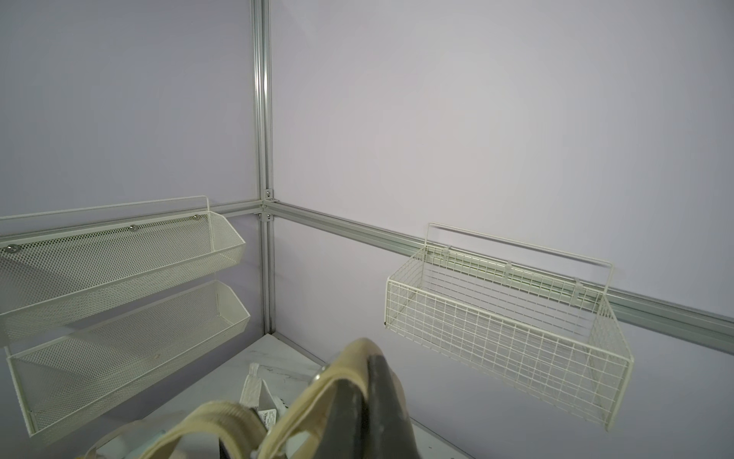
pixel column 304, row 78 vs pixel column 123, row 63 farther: pixel column 304, row 78
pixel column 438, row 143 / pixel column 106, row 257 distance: 63.1 centimetres
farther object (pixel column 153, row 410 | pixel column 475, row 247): pixel column 153, row 410
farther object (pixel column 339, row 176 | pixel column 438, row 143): pixel column 339, row 176
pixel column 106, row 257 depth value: 46.7 centimetres
